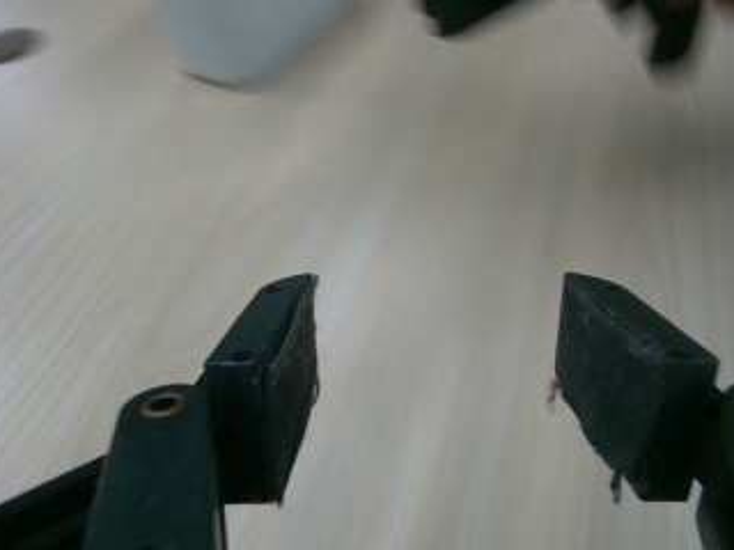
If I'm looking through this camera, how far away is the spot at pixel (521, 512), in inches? About 6.8 in from the camera.
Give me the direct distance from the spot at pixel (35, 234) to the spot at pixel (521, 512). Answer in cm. approx 26.7 cm
